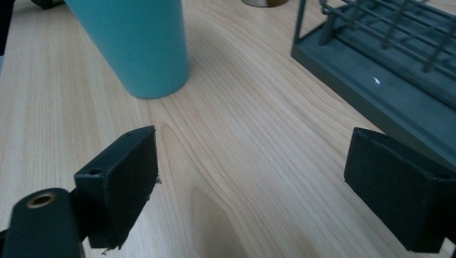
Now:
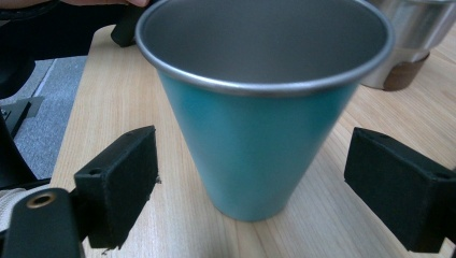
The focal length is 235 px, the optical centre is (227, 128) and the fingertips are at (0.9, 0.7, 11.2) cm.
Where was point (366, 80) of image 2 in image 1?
[254, 1]
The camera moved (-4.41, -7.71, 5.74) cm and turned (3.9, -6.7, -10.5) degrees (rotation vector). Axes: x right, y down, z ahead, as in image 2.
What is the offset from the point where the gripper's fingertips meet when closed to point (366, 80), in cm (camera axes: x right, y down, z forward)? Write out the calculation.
Match in image 1: (254, 1)
Lens distortion: small
Without the rotation = (254, 1) rotated by (-3.9, 6.7, 10.5) degrees = (302, 27)
Shift in x = 302 - 366 = -64 px
Pixels from centre = 302 - 227 = 75 px
Depth = (focal length * move right - pixels from centre * move ahead) / shift = (235 * (-4.41) - 75 * 5.74) / (-64) = (-1036.35 - 430.5) / (-64) = -1466.85 / (-64) = 22.9 cm
Right of the camera = (x - centre x) * depth / focal length = (366 - 227) * 22.9 / 235 = 13.5 cm
Down from the camera = (y - centre y) * depth / focal length = (80 - 128) * 22.9 / 235 = -4.7 cm
From the fingertips = (right, down, depth) - fingertips = (13.5, -4.7, 22.9) - (0.9, 0.7, 11.2) = (12.6, -5.4, 11.7) cm
Between the fingers? no
